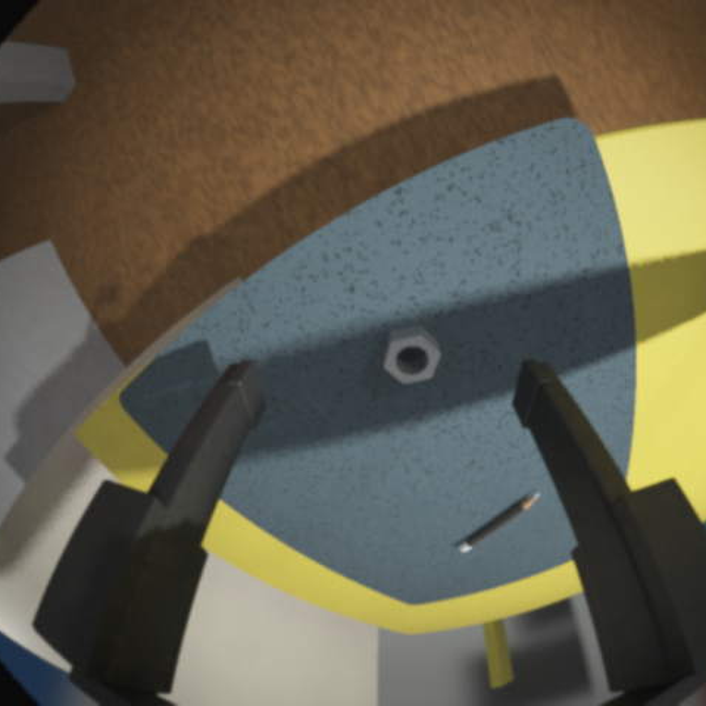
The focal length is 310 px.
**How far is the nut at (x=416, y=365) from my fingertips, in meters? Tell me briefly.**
The nut at (x=416, y=365) sits 0.046 meters from the gripper's fingertips.

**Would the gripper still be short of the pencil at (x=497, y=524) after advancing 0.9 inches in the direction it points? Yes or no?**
Yes

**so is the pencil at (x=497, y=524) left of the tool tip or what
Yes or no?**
No

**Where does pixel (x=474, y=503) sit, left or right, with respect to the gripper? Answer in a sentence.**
The lateral correction needed for pixel (x=474, y=503) is to the right.

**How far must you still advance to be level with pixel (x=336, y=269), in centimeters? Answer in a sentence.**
The fingertips would draw level with pixel (x=336, y=269) after a forward move of 4.6 centimeters.

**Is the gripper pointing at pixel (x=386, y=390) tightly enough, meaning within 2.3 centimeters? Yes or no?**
No

